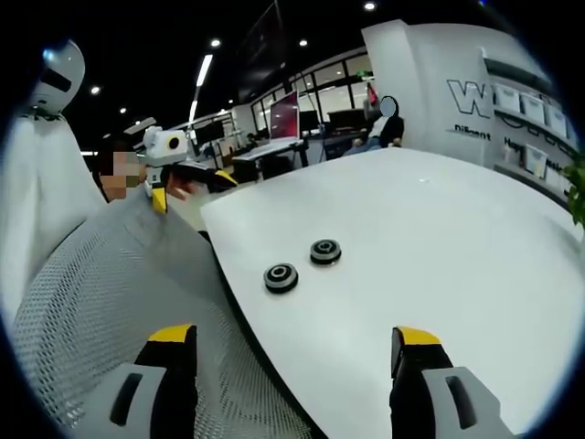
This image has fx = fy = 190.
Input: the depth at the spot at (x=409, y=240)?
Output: About 10.2 in
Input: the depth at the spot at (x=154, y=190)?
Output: About 9.1 in
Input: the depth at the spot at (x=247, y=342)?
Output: About 7.3 in
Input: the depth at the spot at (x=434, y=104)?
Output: About 45.6 in
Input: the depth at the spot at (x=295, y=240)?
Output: About 12.6 in
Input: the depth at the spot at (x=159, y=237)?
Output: About 8.9 in
